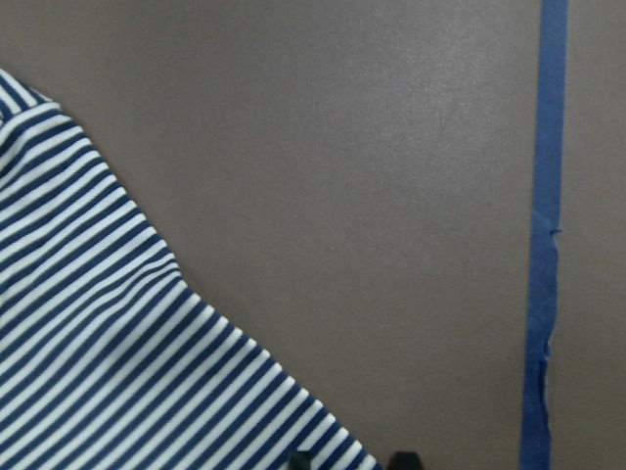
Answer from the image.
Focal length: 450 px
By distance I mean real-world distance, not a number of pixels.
Measured point to point, point (x=101, y=254) and point (x=566, y=177) are 17.4 cm apart.
Looking through the camera, point (x=101, y=254) is about 16.5 cm away.
Seen from the camera, point (x=267, y=439) lies at a depth of 15.2 cm.
